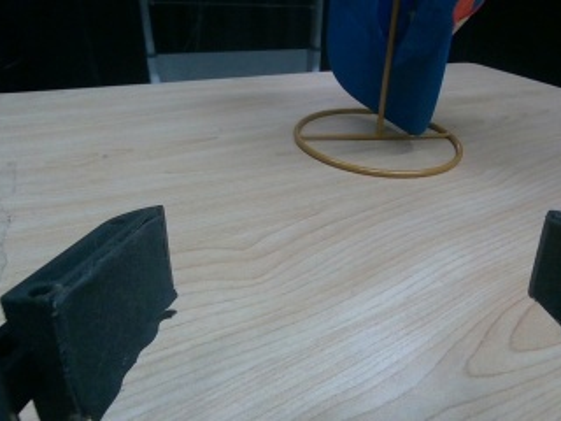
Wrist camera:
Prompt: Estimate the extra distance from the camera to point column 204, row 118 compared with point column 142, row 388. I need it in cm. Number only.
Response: 24.8

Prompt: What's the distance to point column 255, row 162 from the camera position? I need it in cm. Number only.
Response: 31.5

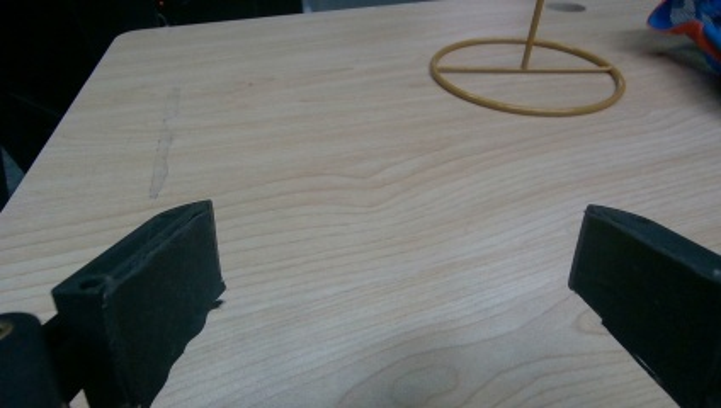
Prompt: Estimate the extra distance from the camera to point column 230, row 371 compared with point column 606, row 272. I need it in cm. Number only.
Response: 5.4

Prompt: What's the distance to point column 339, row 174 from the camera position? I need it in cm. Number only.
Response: 22.3

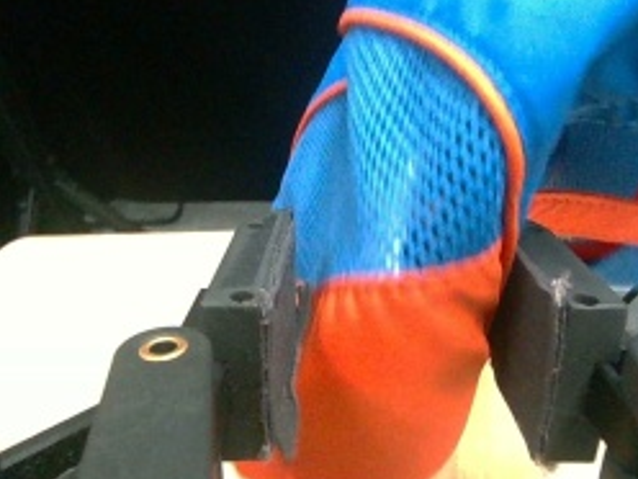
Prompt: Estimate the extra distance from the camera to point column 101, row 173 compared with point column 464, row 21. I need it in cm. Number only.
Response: 129.6

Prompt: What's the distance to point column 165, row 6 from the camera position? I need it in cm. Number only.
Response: 110.6

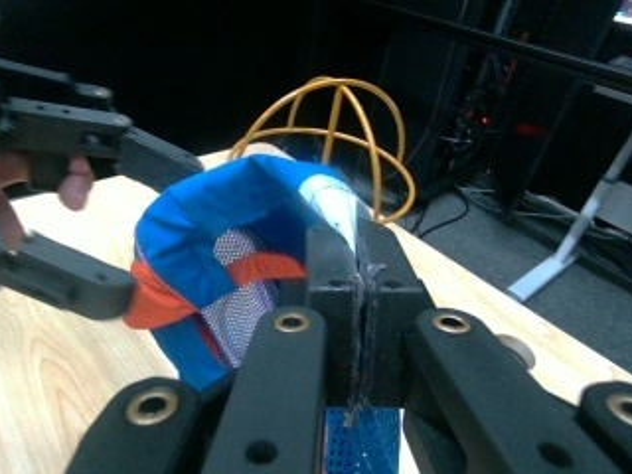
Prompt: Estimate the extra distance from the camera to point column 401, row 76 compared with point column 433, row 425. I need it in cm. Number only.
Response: 147.0

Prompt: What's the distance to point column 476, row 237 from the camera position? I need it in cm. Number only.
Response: 179.9

